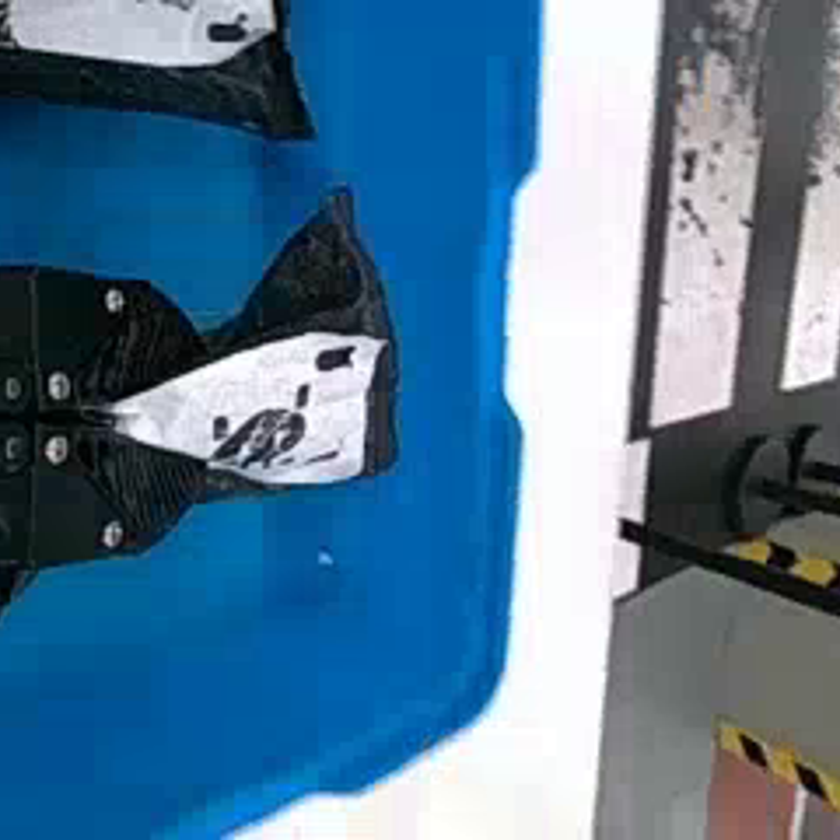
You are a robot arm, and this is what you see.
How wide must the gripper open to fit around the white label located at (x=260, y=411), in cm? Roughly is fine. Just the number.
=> 3
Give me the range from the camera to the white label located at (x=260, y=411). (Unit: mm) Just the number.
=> 177
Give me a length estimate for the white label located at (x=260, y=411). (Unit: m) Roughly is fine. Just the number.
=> 0.06
